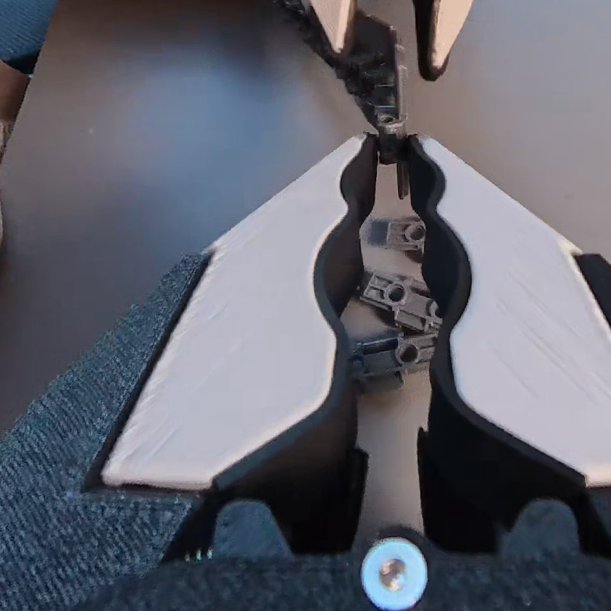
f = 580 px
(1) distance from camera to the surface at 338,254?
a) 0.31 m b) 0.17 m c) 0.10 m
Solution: c) 0.10 m
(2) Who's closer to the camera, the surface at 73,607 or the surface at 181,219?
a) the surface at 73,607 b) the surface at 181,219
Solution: a) the surface at 73,607
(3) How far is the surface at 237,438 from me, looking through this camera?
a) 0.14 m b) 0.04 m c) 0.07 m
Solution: c) 0.07 m
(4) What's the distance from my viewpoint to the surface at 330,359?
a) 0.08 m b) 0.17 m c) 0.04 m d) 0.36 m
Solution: a) 0.08 m
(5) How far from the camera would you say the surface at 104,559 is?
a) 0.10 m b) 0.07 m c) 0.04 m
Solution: b) 0.07 m
